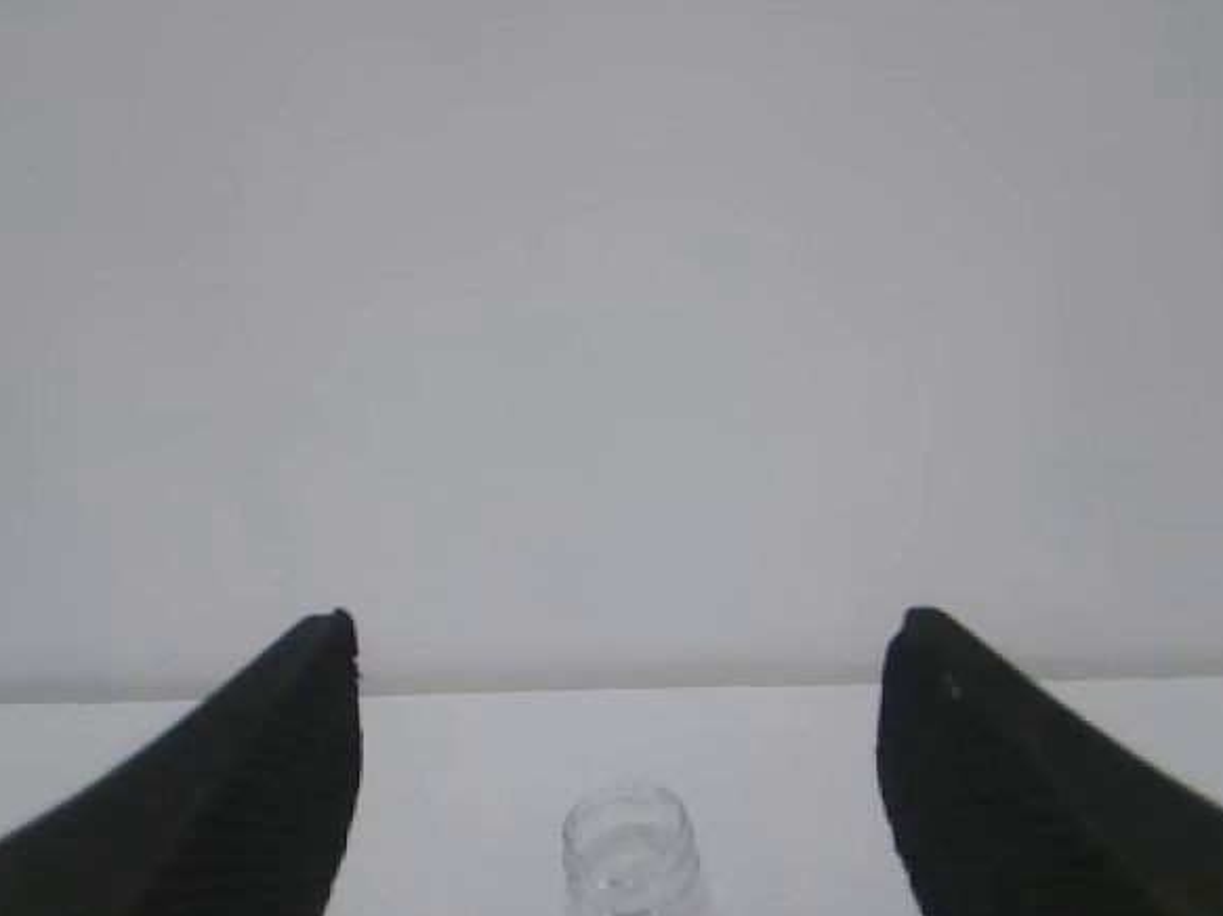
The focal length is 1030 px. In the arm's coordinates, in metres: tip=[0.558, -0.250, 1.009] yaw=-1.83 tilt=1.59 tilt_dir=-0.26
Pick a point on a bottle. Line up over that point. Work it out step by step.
Bottle: pixel (637, 877)
Spot straight below the gripper: below the picture
Error right in the picture: about -0.005 m
Error up in the picture: about 0.072 m
Picture right, in the arm's axes = (cos(yaw), sin(yaw)) = (cos(-1.83), sin(-1.83)) = (-0.256, -0.967)
Picture up, in the arm's axes = (-sin(yaw), cos(yaw)) = (0.967, -0.256)
Move = error right * picture right + error up * picture up = -0.005 * (-0.256, -0.967) + 0.072 * (0.967, -0.256) = (0.071, -0.014) m
Goal = tip + move = (0.558, -0.250) + (0.071, -0.014) = (0.629, -0.264) m
Length of the move = sqrt(0.071^2 + (-0.014)^2) = 0.072 m
Lined up to begin with (within 0.02 m)? 0.072 >= 0.02, so no
